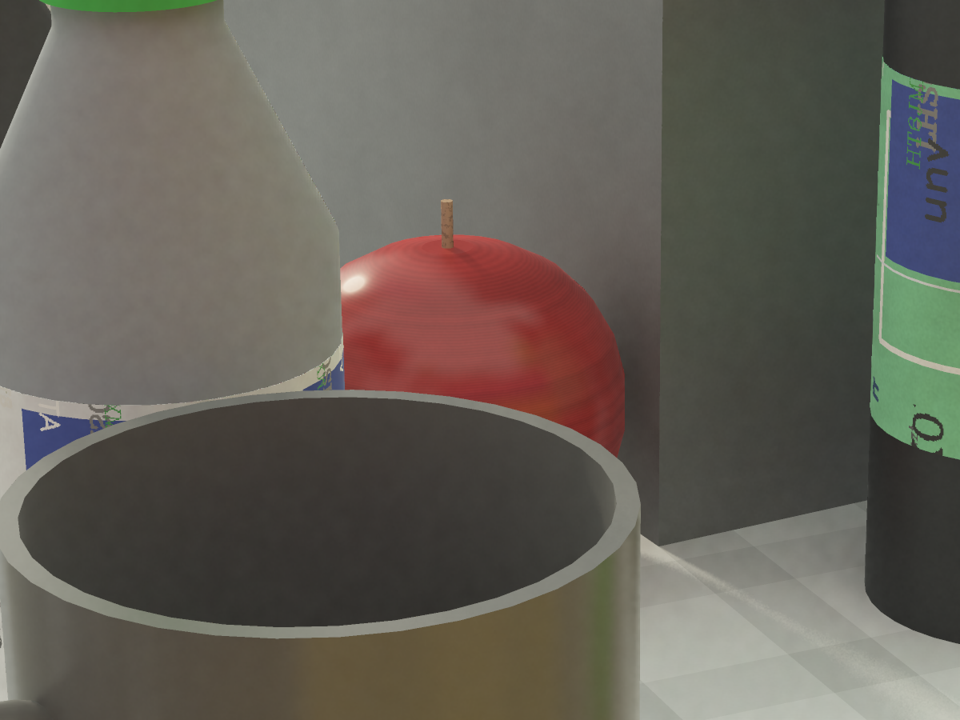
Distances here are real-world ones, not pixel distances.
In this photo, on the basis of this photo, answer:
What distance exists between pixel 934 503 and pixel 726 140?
0.091 metres

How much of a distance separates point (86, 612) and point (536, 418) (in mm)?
80

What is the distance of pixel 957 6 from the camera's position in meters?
0.523

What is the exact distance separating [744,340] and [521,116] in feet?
0.255

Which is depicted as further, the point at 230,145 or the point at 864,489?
the point at 864,489

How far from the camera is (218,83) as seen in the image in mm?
412

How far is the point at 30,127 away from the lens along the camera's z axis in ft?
1.355

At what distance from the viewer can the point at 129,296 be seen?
0.403m

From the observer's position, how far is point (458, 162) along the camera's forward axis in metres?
0.672

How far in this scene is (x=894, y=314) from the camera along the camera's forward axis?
55.5cm

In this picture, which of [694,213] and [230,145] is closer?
[230,145]

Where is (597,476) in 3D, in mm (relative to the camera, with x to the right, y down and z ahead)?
(15, 15, 362)

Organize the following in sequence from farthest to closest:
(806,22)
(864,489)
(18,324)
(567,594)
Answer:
(864,489) > (806,22) > (18,324) > (567,594)

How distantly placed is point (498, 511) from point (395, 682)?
7.1 cm

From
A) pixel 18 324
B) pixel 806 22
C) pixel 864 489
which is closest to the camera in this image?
pixel 18 324

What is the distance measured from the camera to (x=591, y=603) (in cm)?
33.1

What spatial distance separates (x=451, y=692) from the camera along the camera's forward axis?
319 millimetres

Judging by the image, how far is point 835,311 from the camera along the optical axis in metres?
0.615

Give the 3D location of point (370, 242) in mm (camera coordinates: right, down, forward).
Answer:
(-29, -31, 729)

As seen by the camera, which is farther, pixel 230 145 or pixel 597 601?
pixel 230 145

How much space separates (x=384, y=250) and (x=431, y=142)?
0.097 meters

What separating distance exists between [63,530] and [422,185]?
0.335 metres

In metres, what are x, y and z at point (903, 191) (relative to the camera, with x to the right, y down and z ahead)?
(0.083, -0.033, 0.545)
